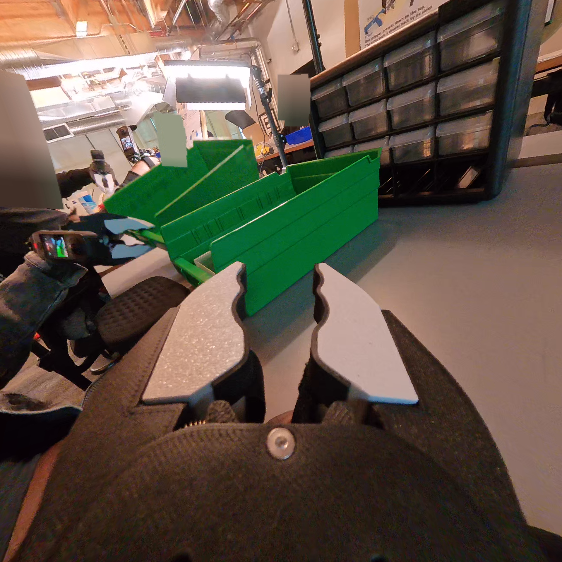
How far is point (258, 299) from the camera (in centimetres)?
27.4

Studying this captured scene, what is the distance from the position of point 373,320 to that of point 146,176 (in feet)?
2.122

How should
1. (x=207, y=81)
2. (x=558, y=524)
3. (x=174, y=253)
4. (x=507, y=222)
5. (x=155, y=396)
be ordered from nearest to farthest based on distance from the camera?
(x=155, y=396) < (x=558, y=524) < (x=507, y=222) < (x=174, y=253) < (x=207, y=81)

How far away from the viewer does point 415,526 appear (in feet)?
0.130

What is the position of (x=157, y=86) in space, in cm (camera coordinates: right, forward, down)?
(-262.6, 499.5, -412.7)

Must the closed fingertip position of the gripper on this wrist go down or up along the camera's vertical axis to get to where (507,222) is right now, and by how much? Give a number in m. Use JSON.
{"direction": "up", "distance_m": 0.059}

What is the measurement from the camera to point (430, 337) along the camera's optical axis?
182mm

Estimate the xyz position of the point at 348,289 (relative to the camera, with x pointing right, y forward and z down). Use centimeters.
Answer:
(3.0, 10.5, 0.4)

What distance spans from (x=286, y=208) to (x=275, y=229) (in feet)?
0.083

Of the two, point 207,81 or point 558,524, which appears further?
point 207,81

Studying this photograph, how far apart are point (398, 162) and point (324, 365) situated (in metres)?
0.395

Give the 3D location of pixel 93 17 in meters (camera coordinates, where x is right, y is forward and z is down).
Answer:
(-2.873, 3.607, -4.032)

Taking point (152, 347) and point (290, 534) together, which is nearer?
point (290, 534)

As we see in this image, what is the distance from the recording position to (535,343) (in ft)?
0.509

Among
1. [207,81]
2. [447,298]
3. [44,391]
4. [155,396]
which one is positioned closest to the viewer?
[155,396]

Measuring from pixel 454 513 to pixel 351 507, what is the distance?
1.8cm

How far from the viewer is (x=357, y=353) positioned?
0.246 feet

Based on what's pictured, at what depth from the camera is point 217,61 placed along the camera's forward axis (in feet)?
2.483

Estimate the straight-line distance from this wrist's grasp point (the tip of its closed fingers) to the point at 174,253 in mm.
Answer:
292

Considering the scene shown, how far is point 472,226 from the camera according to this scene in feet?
0.925

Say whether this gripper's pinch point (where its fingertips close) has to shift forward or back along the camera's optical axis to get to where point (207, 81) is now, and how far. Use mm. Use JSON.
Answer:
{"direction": "forward", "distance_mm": 636}

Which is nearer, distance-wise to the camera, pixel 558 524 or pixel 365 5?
pixel 558 524

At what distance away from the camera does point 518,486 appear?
108 millimetres

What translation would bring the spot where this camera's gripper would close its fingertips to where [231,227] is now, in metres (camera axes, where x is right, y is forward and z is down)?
(-0.091, 0.285, -0.089)

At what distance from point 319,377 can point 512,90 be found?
14.46 inches

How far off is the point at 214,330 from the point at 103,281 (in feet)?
2.169

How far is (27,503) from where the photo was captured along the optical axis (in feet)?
0.544
